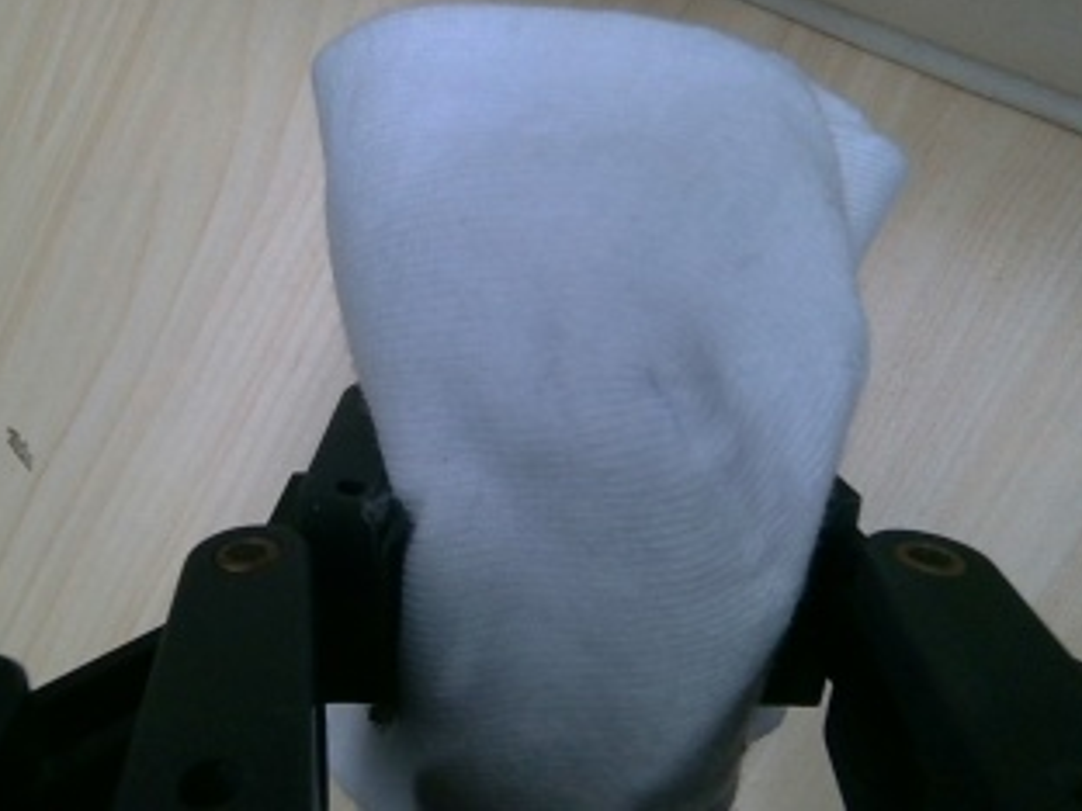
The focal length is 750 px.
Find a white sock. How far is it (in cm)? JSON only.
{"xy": [601, 396], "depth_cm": 7.4}
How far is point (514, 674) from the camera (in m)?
0.076
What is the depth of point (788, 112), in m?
0.079
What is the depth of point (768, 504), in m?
0.074
